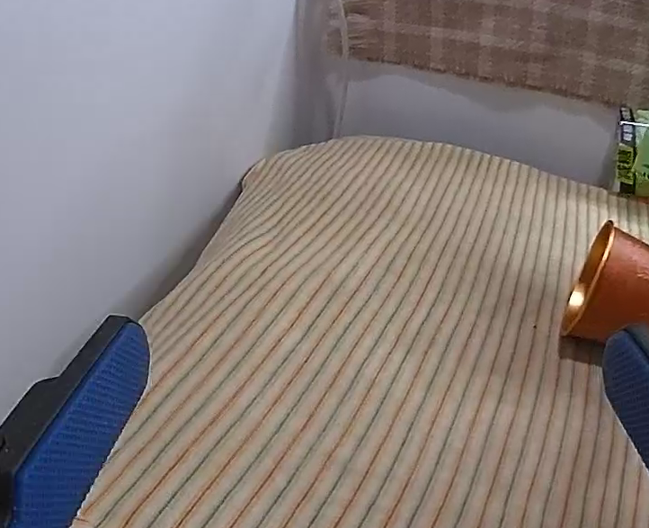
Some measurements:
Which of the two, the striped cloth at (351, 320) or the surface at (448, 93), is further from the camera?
the surface at (448, 93)
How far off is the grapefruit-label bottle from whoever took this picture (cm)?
I can't tell, because I don't see any grapefruit-label bottle.
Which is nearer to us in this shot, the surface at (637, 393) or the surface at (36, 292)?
the surface at (637, 393)
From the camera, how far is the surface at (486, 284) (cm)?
34.6 centimeters
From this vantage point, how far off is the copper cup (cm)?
25.8 centimeters
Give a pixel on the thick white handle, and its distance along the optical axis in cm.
The camera can't see the thick white handle from here.
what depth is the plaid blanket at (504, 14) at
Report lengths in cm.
44.3 centimeters
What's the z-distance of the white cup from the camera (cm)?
This photo doesn't show any white cup.
